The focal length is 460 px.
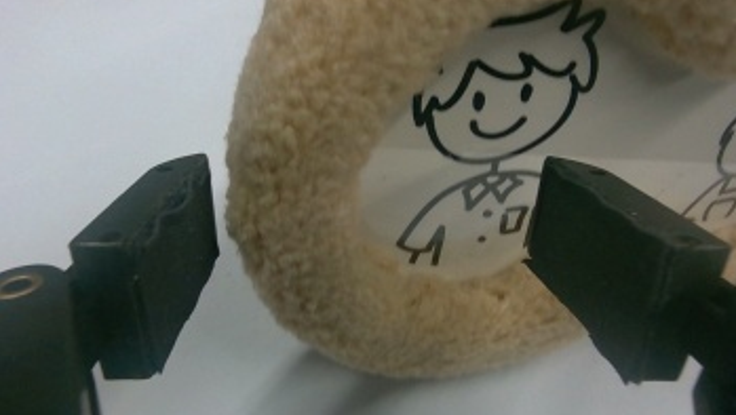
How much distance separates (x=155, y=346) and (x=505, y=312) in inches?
3.43

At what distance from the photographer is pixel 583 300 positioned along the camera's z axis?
92 mm

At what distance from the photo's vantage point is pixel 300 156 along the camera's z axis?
8.1 cm

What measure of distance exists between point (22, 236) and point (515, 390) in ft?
0.56

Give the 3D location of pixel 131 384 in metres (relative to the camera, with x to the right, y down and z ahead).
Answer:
(-0.068, 0.051, 0.129)

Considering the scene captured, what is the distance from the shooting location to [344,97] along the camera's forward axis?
8.1 centimetres

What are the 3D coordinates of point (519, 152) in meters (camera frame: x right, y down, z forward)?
(0.034, -0.012, 0.104)

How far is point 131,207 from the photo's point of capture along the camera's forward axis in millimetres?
79

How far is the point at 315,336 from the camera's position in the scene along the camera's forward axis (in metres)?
0.11

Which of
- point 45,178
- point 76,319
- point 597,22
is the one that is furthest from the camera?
point 45,178

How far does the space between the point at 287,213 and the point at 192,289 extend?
0.083 feet

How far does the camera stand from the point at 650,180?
0.406 feet

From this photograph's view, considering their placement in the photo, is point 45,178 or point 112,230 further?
point 45,178

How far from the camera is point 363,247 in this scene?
10.7 centimetres

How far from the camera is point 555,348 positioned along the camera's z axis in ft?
0.50

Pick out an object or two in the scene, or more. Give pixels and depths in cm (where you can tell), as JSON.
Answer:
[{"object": "tan fleecy cushion", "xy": [319, 194]}, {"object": "white tabletop", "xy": [34, 89], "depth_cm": 19.8}]

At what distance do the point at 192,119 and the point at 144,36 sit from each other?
0.236 ft

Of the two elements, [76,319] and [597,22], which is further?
[597,22]
